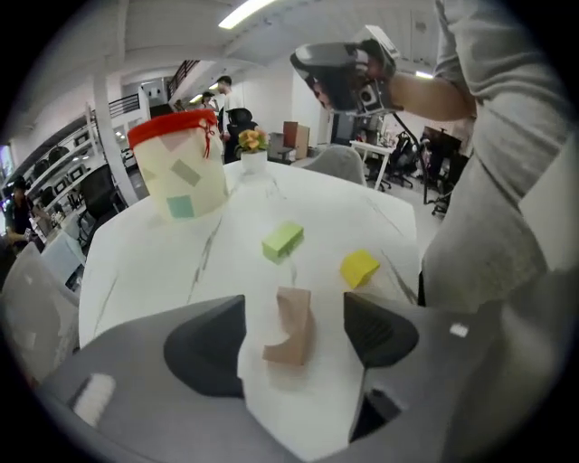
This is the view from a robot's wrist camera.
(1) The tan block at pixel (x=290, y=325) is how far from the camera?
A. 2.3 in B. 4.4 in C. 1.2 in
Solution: B. 4.4 in
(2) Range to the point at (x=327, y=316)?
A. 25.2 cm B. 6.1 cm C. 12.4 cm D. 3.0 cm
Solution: C. 12.4 cm
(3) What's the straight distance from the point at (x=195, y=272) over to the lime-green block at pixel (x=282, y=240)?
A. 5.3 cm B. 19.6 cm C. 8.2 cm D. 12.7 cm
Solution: D. 12.7 cm
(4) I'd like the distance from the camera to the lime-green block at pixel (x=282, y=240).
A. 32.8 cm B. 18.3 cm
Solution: B. 18.3 cm
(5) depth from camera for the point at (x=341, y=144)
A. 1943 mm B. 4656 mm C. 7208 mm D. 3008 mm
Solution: B. 4656 mm
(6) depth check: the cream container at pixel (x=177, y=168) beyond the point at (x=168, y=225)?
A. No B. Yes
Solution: A. No
